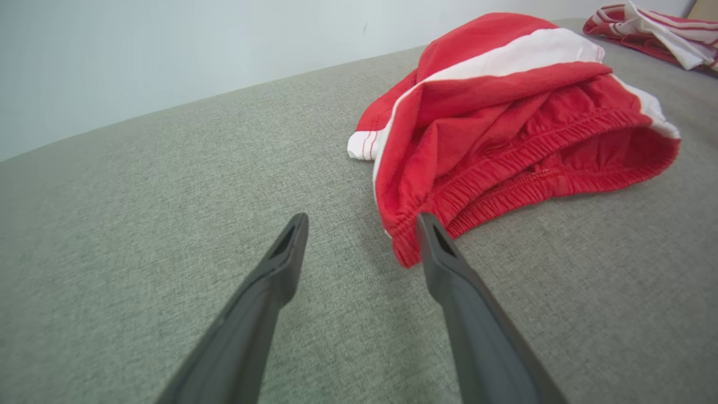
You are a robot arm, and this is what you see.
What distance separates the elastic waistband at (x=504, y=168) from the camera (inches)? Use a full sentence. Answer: Looking through the camera, the elastic waistband at (x=504, y=168) is about 6.1 in away.
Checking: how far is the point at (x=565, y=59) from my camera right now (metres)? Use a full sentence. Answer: Seen from the camera, the point at (x=565, y=59) lies at a depth of 0.188 m.
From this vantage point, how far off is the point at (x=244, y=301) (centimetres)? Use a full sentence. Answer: The point at (x=244, y=301) has a depth from the camera of 6.9 cm.
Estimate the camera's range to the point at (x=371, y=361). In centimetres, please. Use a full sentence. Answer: In camera coordinates, the point at (x=371, y=361) has a depth of 11.2 cm.
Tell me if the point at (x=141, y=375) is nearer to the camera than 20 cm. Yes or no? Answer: Yes
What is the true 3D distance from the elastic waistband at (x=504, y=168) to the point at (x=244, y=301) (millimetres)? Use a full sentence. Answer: The Euclidean distance from the elastic waistband at (x=504, y=168) to the point at (x=244, y=301) measures 149 mm.
